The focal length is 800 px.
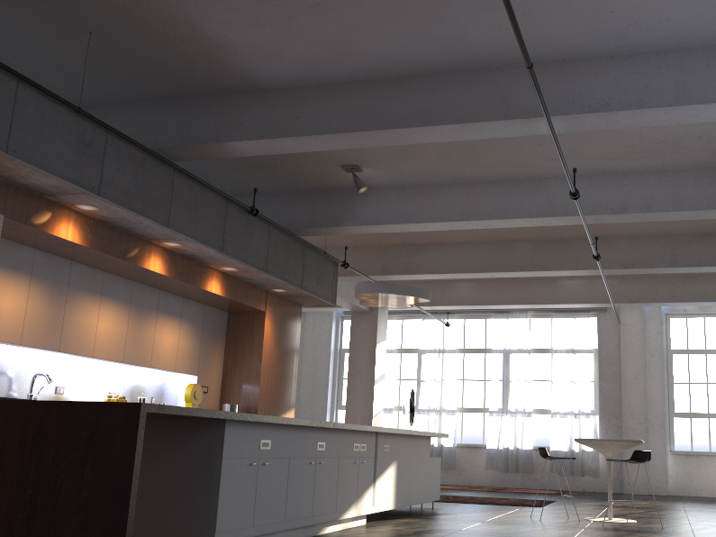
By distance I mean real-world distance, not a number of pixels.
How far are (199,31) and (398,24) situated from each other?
1628mm

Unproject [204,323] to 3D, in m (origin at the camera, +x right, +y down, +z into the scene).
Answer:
(-1.92, 0.69, 10.29)

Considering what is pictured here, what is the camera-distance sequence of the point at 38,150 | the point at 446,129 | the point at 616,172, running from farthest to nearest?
the point at 616,172 > the point at 446,129 > the point at 38,150

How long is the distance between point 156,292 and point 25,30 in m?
3.45

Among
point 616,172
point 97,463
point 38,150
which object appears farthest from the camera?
point 616,172

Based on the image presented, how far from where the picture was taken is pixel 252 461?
5880mm

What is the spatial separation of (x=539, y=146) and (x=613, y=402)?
974cm

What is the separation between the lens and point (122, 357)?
8.77 meters

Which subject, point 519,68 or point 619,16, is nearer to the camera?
point 619,16

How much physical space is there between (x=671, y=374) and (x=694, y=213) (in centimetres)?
870

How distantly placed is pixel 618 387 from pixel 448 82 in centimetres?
1157

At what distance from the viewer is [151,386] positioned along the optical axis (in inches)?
380

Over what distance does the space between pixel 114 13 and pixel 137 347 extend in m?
3.93

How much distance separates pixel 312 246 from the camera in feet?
34.9

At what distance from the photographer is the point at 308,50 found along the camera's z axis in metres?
6.71

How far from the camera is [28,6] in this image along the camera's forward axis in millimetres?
6366

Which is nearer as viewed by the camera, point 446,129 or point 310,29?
point 310,29

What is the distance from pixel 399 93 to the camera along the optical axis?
276 inches

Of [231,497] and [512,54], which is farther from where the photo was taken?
[512,54]

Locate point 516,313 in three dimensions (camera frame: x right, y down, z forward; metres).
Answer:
(3.56, 1.00, 17.68)

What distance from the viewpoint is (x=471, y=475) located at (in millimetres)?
17284

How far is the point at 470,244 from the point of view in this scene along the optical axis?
41.2 ft

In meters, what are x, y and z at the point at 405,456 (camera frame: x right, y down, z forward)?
(0.56, 2.16, 9.21)
